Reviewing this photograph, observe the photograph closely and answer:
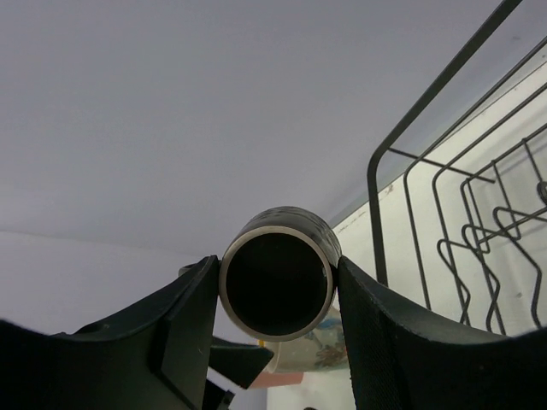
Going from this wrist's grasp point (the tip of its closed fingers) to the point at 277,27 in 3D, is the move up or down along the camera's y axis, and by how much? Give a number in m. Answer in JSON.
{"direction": "up", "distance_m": 0.193}

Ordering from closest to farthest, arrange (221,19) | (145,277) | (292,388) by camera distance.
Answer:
(221,19) < (292,388) < (145,277)

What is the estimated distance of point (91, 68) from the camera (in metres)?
0.378

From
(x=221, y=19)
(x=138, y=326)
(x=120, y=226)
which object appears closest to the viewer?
(x=138, y=326)

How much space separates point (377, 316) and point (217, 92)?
1.245 ft

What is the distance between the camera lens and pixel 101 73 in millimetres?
382

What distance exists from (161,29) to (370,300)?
1.123 ft

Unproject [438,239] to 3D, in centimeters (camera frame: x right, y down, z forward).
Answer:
(18.0, 3.3, 38.1)

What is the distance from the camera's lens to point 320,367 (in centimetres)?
46.8

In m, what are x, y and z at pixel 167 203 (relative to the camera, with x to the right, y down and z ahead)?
(-0.240, -0.014, 0.713)

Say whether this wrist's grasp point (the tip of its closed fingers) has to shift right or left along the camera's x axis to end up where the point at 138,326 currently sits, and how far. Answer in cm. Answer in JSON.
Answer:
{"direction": "left", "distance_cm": 2.6}

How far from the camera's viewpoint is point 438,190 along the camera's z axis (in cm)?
39.4

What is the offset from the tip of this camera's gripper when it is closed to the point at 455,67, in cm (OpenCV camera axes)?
(12.6, -12.0, 8.7)

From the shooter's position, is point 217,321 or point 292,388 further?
point 292,388

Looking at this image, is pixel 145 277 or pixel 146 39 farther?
pixel 145 277

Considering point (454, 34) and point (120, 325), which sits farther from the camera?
point (454, 34)

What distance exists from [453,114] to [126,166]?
0.509m

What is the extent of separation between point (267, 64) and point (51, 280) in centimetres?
90.3

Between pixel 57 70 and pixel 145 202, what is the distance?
0.356 meters

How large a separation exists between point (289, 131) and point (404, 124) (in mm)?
206

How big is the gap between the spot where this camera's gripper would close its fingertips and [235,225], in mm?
664

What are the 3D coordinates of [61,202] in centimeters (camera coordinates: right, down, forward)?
(-48.5, -1.7, 73.6)

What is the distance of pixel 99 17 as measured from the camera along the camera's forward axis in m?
0.318

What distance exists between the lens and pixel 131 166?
0.577m

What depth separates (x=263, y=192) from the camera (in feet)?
2.100

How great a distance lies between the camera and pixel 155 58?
36.0 centimetres

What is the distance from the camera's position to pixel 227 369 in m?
0.314
